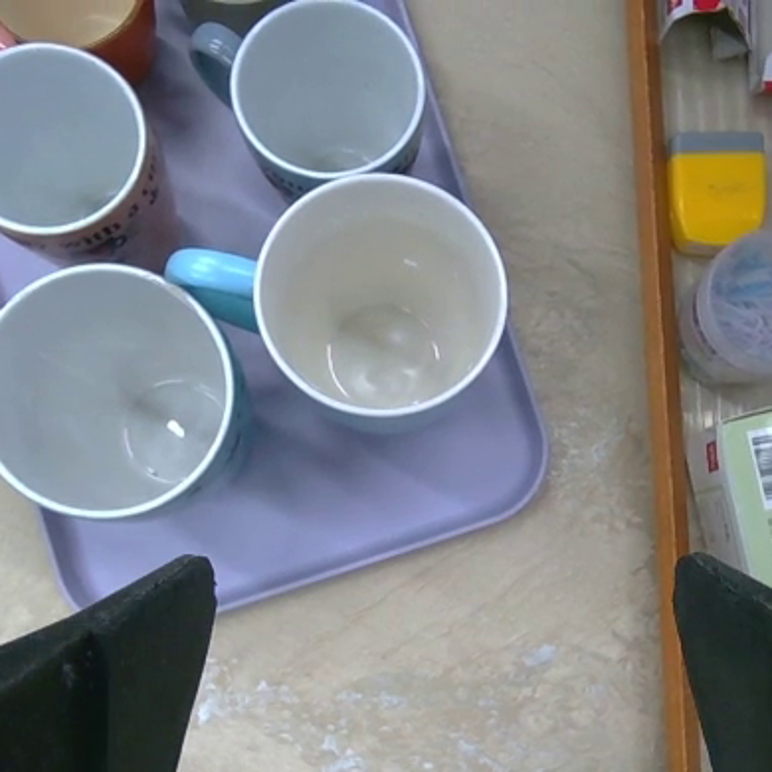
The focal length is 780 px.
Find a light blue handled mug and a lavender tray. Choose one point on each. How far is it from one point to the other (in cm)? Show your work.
Light blue handled mug: at (323, 84), depth ≈ 30.4 cm
Lavender tray: at (327, 499), depth ≈ 34.9 cm
Difference across the image ≈ 16.5 cm
Depth difference = 34.9 - 30.4 = 4.5 cm
Distance = √(difference across the image² + depth difference²) = √(16.5² + 4.5²) = 17.1 cm
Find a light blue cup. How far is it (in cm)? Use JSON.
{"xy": [371, 295], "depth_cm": 33.0}
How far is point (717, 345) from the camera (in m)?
0.33
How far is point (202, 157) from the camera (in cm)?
35.6
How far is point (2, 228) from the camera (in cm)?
25.8
